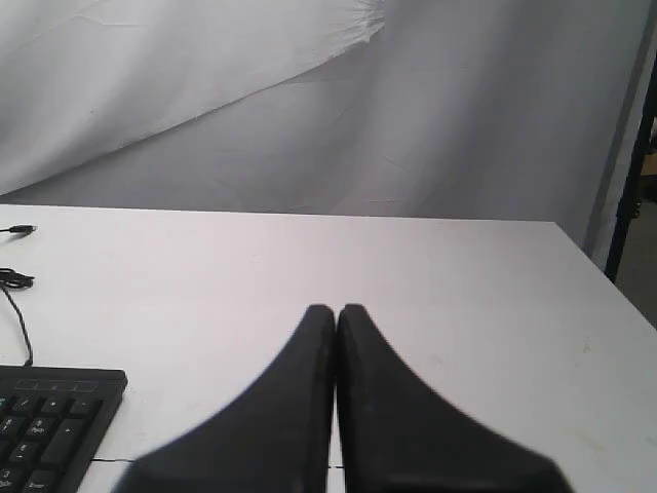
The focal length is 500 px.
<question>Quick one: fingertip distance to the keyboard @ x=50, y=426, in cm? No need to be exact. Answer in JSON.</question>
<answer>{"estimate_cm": 29}</answer>
